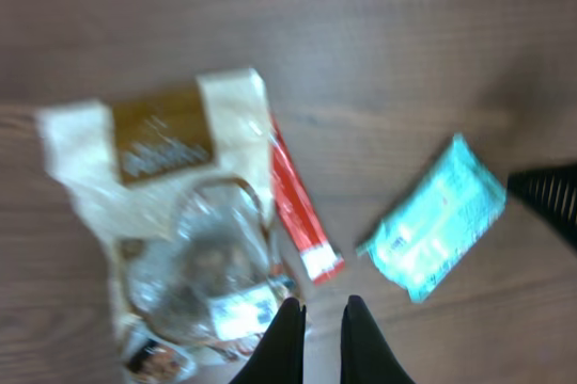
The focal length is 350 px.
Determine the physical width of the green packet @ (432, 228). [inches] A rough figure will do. about 3 inches
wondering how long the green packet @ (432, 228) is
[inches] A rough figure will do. about 5 inches
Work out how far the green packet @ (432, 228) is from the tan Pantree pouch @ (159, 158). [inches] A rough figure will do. about 9 inches
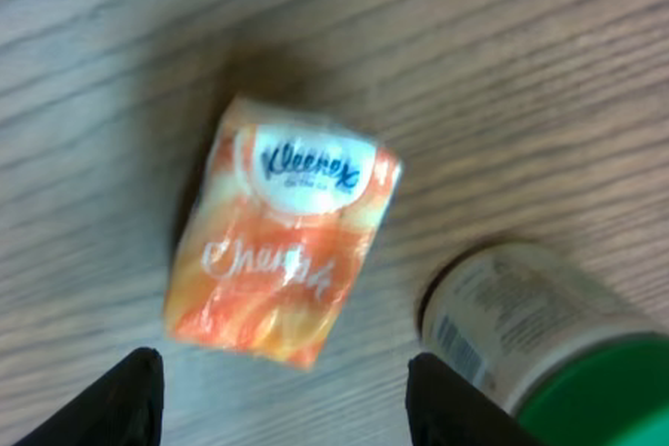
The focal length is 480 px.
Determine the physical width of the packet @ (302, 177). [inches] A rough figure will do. about 2 inches
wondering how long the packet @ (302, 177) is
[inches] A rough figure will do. about 3 inches
